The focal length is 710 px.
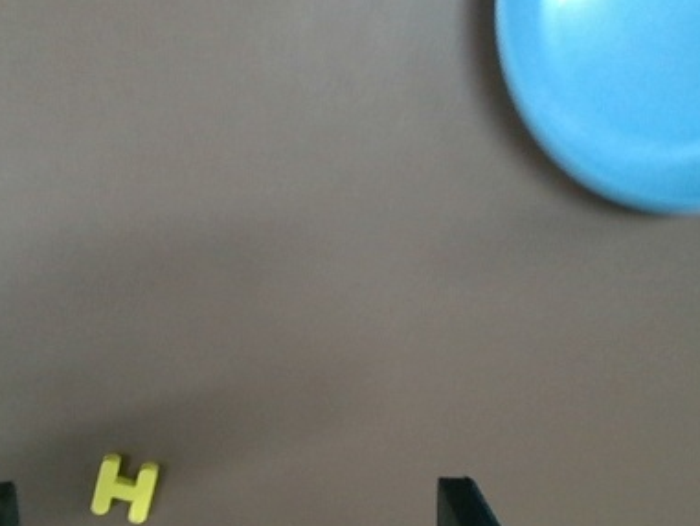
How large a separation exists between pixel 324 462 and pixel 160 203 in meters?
0.162

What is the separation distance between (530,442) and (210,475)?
0.172 meters

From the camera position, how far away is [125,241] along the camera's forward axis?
34.9cm

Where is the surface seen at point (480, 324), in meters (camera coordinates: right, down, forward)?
(0.067, 0.032, 0.380)

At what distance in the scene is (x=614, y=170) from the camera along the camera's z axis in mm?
359

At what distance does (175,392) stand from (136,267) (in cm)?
6.9

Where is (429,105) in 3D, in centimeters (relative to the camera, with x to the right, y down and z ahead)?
(3.8, -7.8, 35.4)

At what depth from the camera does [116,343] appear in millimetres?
358

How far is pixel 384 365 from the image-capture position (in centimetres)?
37.8

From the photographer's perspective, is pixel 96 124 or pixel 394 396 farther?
pixel 394 396

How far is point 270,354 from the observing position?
36.9 cm

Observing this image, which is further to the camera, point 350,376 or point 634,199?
point 350,376

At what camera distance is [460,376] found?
384 millimetres

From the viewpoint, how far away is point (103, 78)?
0.332m

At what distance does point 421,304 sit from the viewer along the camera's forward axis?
0.374m

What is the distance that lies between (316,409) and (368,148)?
0.138m

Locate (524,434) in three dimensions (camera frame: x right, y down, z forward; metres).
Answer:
(0.092, 0.091, 0.395)

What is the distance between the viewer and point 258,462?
0.380m

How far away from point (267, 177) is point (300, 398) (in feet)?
0.383

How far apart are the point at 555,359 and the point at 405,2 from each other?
19.9 centimetres

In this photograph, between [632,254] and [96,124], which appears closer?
[96,124]
